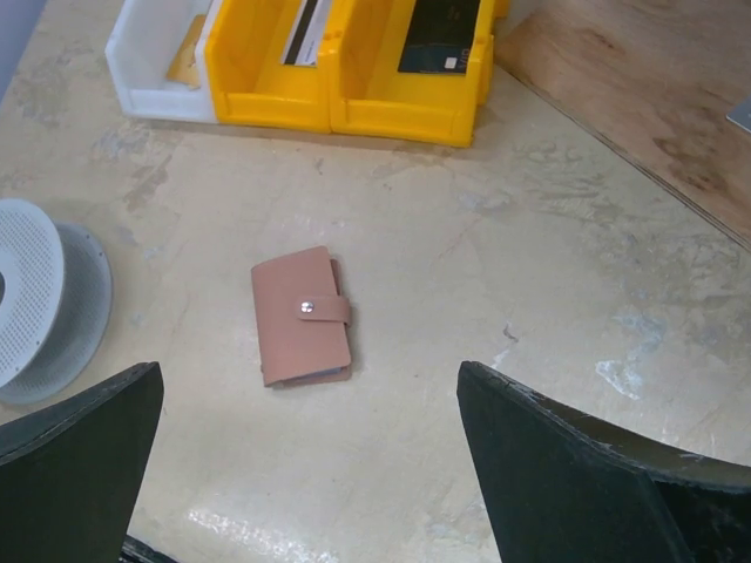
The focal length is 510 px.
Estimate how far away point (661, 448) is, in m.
0.085
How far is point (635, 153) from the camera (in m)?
0.376
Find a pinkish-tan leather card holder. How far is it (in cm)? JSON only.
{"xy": [302, 305], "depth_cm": 41.7}
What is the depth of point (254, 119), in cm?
47.9
